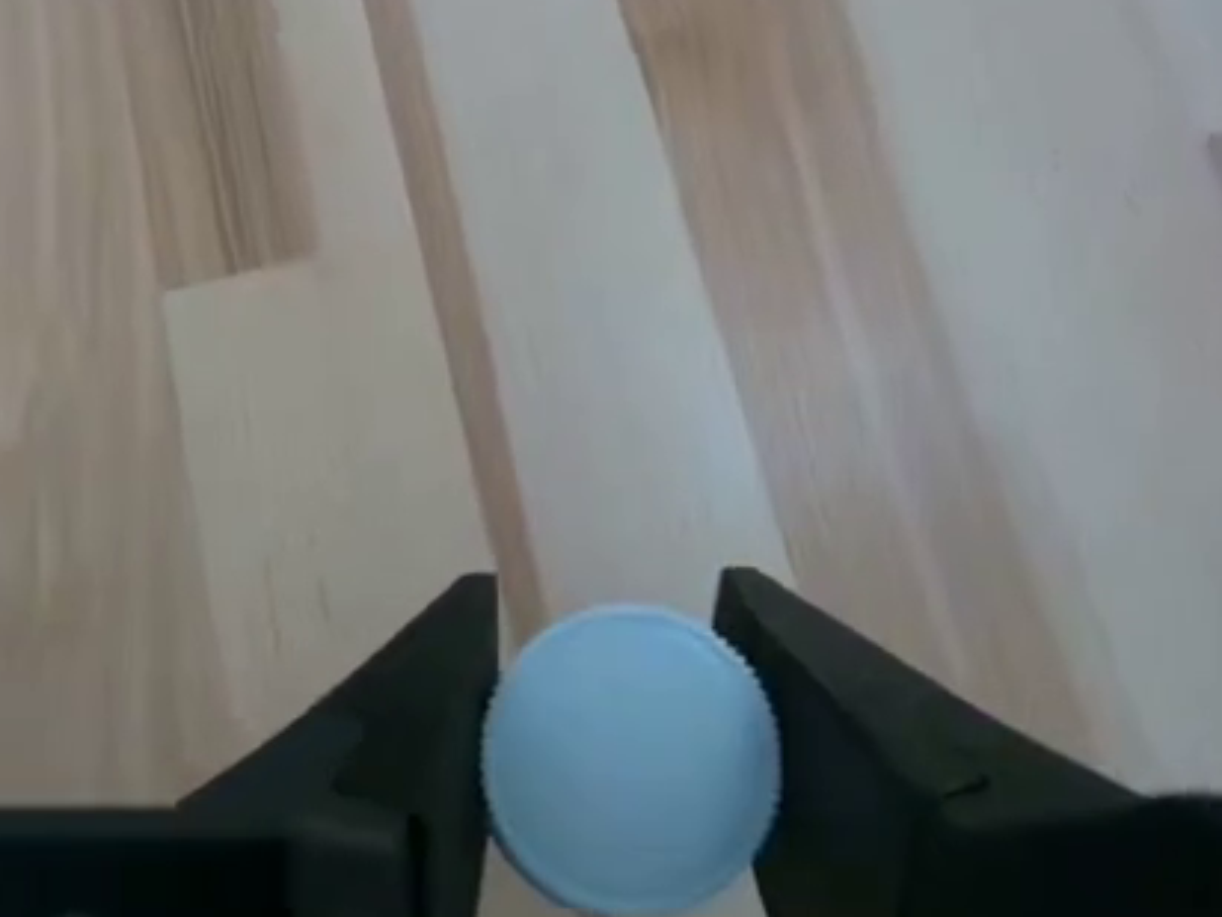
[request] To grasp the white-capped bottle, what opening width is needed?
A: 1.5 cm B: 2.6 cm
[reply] B: 2.6 cm
